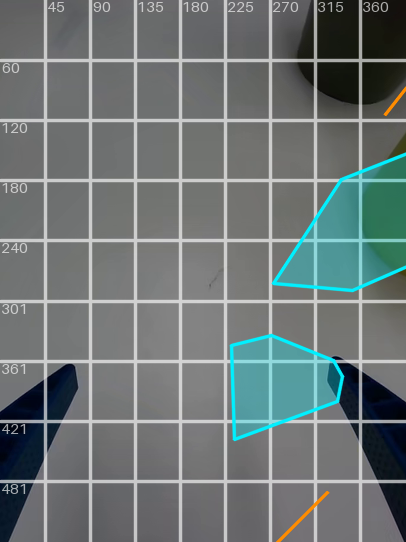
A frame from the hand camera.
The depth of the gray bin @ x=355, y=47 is 42.4 centimeters.
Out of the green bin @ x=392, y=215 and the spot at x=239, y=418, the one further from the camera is the green bin @ x=392, y=215.
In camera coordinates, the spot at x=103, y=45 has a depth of 46.9 centimeters.
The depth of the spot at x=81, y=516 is 26.2 centimeters.
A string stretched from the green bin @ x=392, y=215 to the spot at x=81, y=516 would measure 39.6 centimeters.
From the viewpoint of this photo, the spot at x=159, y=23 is 49.9 centimeters away.
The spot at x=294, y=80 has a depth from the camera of 49.6 centimeters.
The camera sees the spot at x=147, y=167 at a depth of 40.0 centimeters.
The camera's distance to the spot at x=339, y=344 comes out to 34.9 centimeters.
